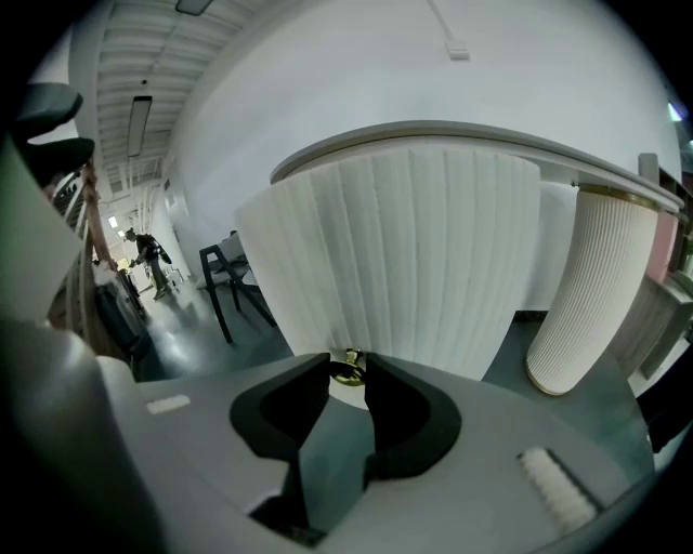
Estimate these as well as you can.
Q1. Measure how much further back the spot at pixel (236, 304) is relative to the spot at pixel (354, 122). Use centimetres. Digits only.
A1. 63.2

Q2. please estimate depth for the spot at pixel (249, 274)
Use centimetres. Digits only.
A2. 146.1

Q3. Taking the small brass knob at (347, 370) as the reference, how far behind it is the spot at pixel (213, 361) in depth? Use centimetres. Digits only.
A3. 66.3

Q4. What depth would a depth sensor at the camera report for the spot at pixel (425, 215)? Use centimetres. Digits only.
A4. 7.4

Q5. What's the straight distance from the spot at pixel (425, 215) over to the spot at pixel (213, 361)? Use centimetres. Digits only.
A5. 128.2

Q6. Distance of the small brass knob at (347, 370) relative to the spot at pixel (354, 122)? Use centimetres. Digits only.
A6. 90.4

